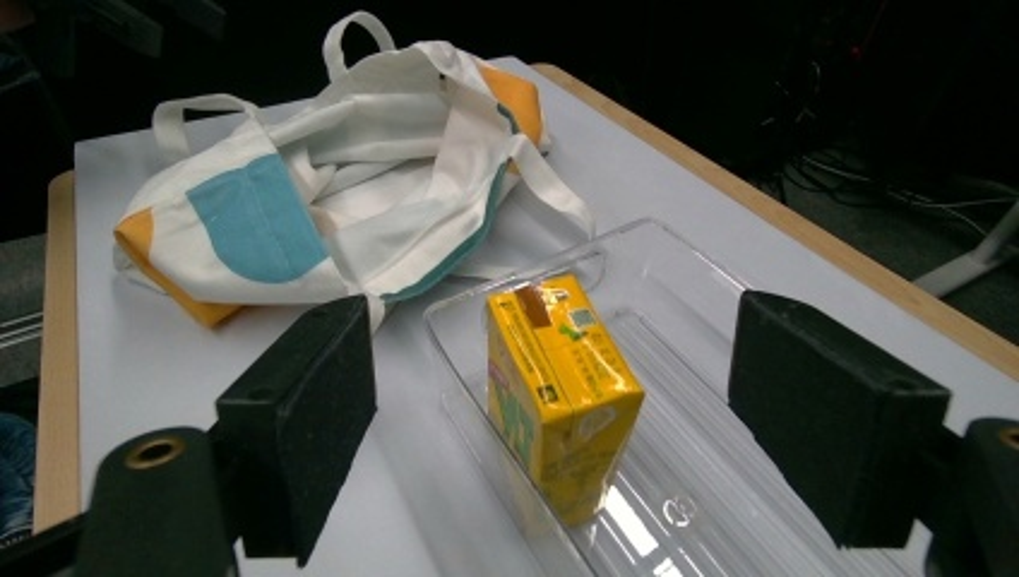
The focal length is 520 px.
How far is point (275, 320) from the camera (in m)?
0.357
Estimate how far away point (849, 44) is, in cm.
171.0
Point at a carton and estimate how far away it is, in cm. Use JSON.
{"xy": [558, 385], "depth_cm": 18.5}
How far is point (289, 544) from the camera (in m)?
0.068
